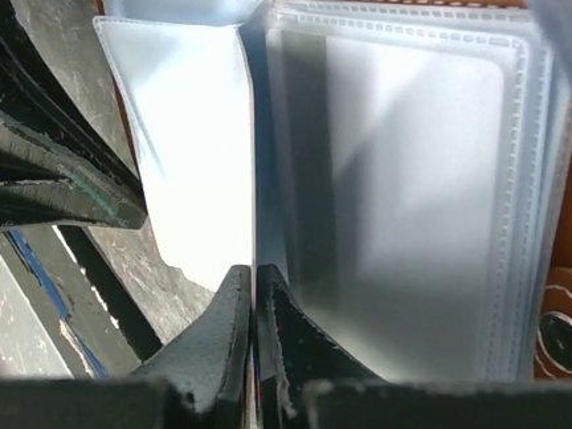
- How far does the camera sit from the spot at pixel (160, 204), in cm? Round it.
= 18
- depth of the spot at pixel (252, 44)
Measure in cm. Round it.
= 13
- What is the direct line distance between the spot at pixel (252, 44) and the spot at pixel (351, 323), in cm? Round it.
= 7
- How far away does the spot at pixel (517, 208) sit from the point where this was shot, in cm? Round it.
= 10
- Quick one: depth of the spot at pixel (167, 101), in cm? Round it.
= 16
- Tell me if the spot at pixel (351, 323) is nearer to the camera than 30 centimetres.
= Yes
